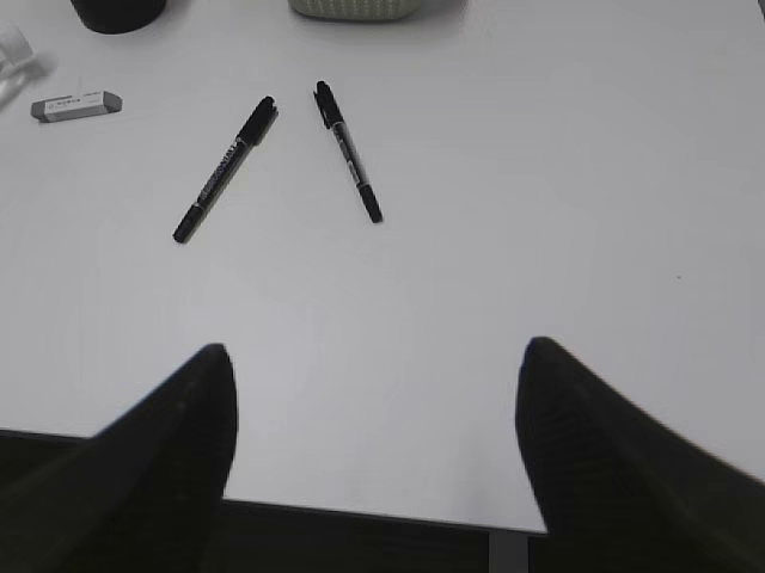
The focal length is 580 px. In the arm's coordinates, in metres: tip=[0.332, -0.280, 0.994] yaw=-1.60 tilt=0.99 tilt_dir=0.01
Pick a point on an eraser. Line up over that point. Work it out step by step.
Eraser: pixel (78, 106)
Going straight down, the gripper lands at: (401, 532)
Error right in the image ~ -0.232 m
Error up in the image ~ 0.300 m
Image right, in the arm's axes = (cos(yaw), sin(yaw)) = (cos(-1.60), sin(-1.60)) = (-0.029, -1.000)
Image up, in the arm's axes = (-sin(yaw), cos(yaw)) = (1.000, -0.029)
Move = error right * image right + error up * image up = -0.232 * (-0.029, -1.000) + 0.300 * (1.000, -0.029) = (0.307, 0.223) m
Target = tip + move = (0.332, -0.280) + (0.307, 0.223) = (0.639, -0.057) m
Distance to move = sqrt(0.307**2 + 0.223**2) = 0.379 m
Already lined up (within 0.02 m)? 0.379 >= 0.02, so no
